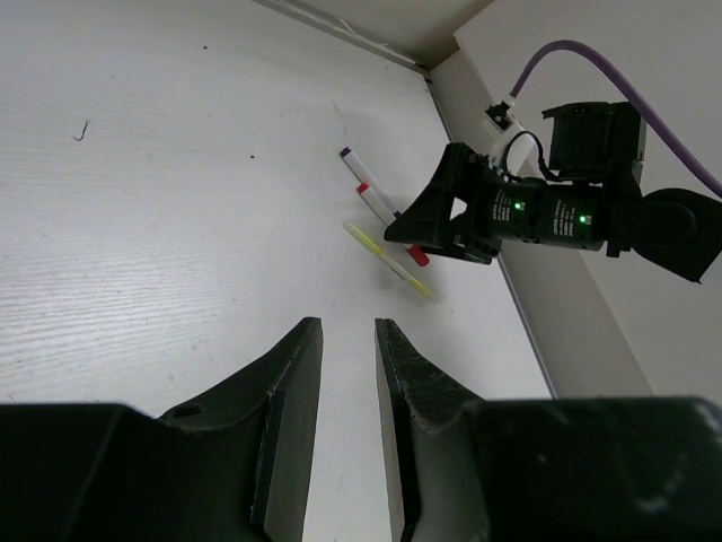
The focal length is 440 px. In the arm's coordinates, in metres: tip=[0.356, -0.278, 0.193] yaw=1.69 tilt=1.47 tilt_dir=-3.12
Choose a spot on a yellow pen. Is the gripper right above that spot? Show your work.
Yellow pen: pixel (357, 234)
Spot straight below the gripper: (149, 420)
Gap right in the image ≈ 0.158 m
Gap up in the image ≈ 0.213 m
Image right, in the arm's axes = (cos(yaw), sin(yaw)) = (cos(1.69), sin(1.69)) = (-0.119, 0.993)
Image up, in the arm's axes = (-sin(yaw), cos(yaw)) = (-0.993, -0.119)
Move = gap right × image right + gap up × image up = 0.158 × (-0.119, 0.993) + 0.213 × (-0.993, -0.119) = (-0.230, 0.132) m
Target = tip + move = (0.356, -0.278) + (-0.230, 0.132) = (0.126, -0.146) m
Distance to move = √((-0.230)² + 0.132²) = 0.265 m
Lined up (within 0.02 m)? 0.265 ≥ 0.02, so no
